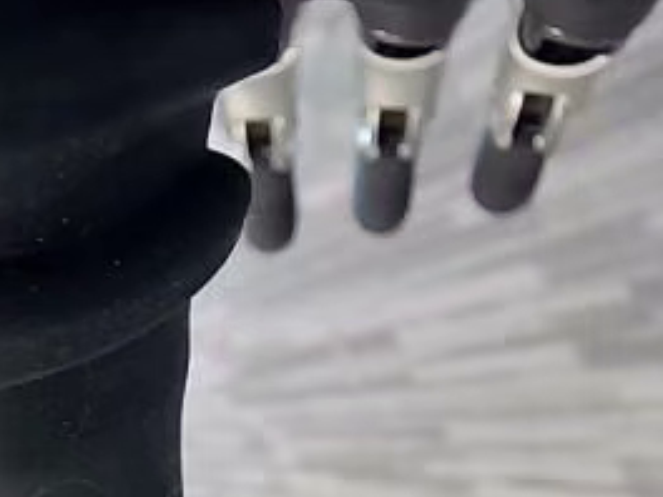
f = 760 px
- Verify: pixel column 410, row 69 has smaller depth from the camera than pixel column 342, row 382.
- Yep.
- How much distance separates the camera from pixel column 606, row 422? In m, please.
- 0.793 m.
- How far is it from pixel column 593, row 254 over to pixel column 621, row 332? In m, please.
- 0.083 m.
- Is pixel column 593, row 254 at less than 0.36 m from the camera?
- Nope.
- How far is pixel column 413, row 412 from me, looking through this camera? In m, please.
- 1.080 m.
